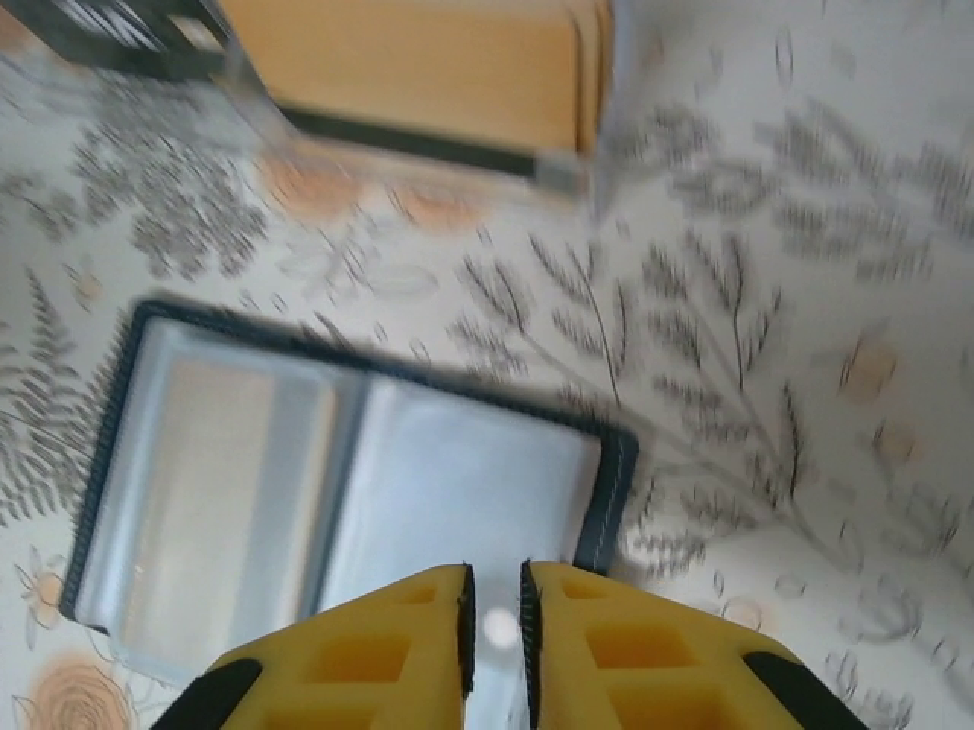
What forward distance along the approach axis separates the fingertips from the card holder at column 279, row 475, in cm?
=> Still 6.4 cm.
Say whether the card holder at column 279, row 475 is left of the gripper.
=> yes
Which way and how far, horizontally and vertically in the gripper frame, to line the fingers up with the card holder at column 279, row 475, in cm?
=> It's 5.8 cm left and 2.4 cm down in the gripper's frame.
